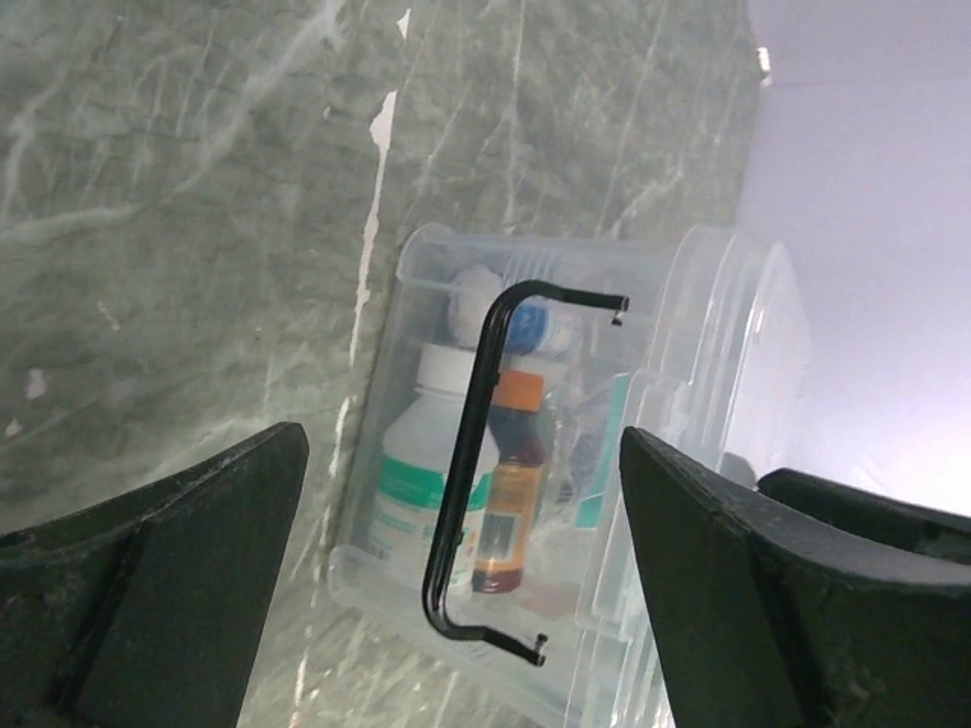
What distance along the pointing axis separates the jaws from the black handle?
The axial distance from the jaws to the black handle is 25 mm.

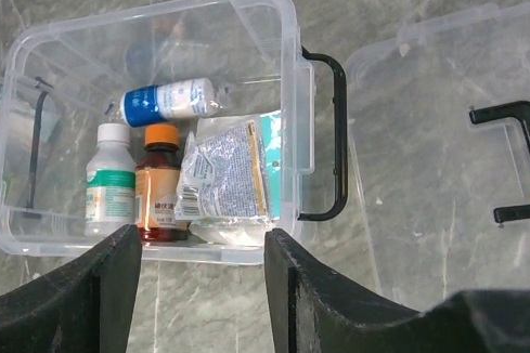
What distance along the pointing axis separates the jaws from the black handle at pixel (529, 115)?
The axial distance from the jaws to the black handle at pixel (529, 115) is 132 mm.

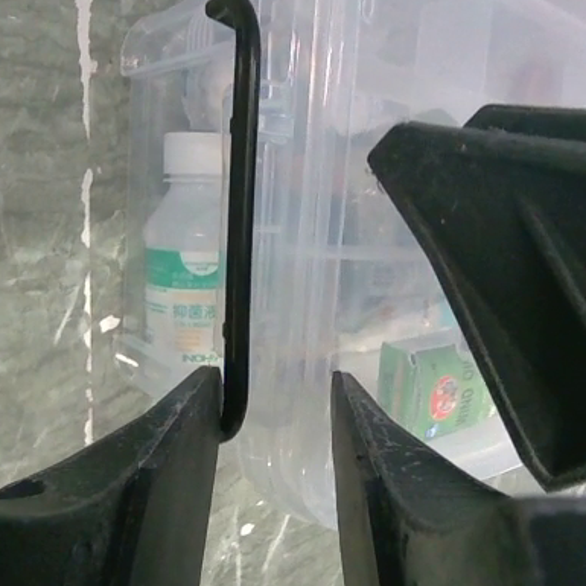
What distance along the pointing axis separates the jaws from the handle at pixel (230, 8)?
The axial distance from the jaws to the handle is 58 mm.

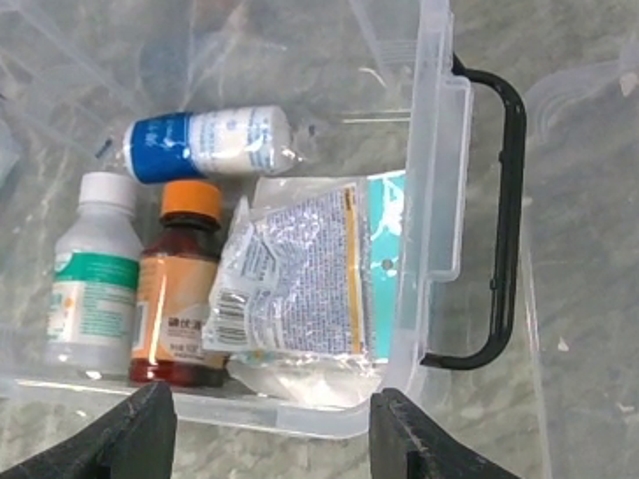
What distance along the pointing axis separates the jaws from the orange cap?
The axial distance from the jaws to the orange cap is 173 mm.

